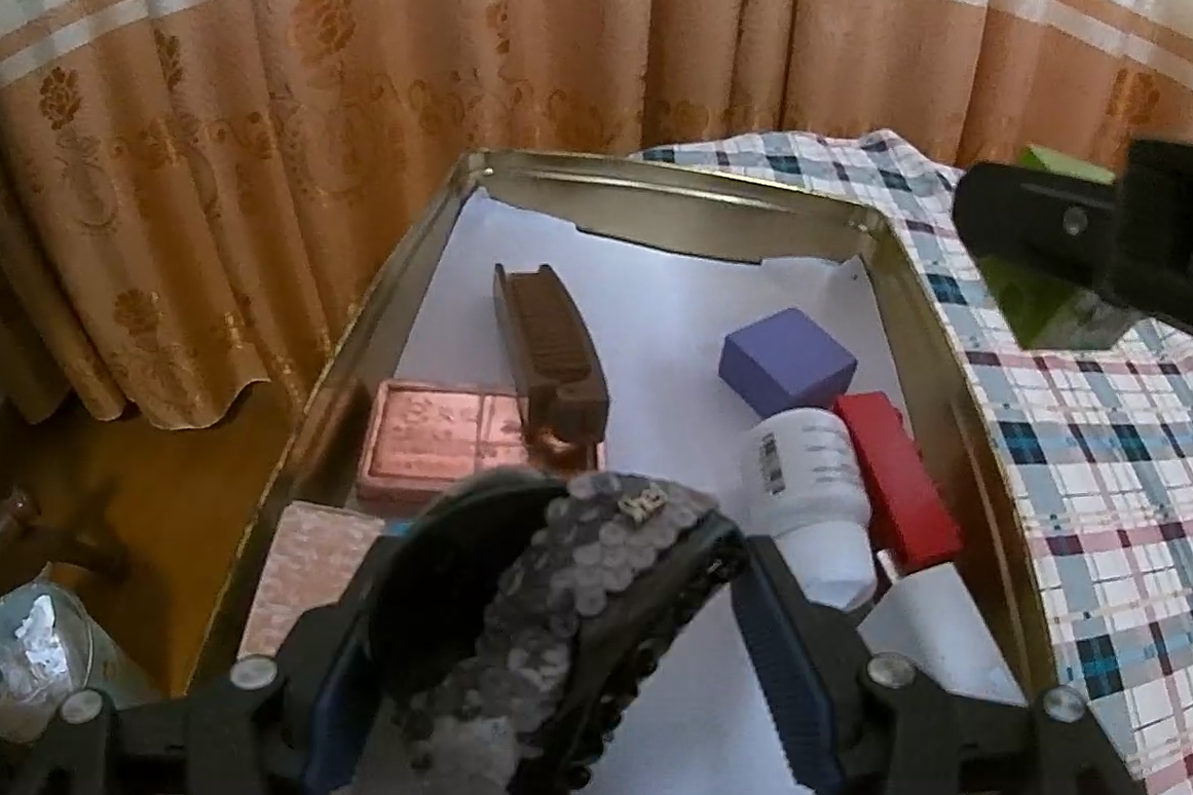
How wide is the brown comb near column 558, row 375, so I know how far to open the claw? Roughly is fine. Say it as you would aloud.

Twenty-seven millimetres.

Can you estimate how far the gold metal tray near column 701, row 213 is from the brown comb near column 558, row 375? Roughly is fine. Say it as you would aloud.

One hundred forty-one millimetres.

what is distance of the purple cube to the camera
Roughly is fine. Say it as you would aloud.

Two hundred seventeen millimetres.

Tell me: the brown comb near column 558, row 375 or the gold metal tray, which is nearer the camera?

The brown comb.

